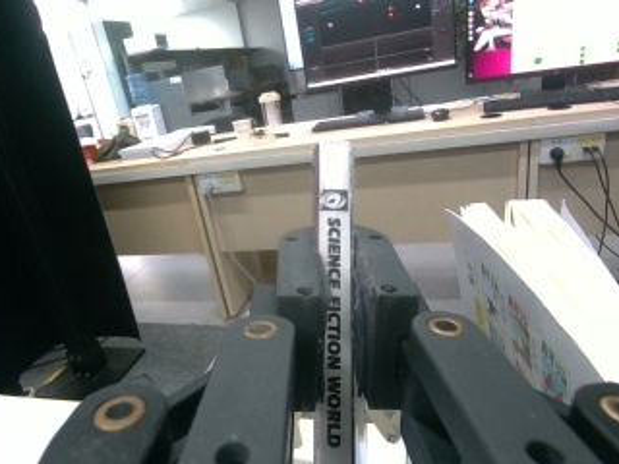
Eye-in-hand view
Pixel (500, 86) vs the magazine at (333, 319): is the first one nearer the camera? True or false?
False
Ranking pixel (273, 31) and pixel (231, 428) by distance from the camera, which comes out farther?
Pixel (273, 31)
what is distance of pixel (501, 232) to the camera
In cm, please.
21.1 centimetres
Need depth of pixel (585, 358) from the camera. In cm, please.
12.8 centimetres
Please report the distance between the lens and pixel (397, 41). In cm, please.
164.4 centimetres
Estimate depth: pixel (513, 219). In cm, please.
23.0 centimetres
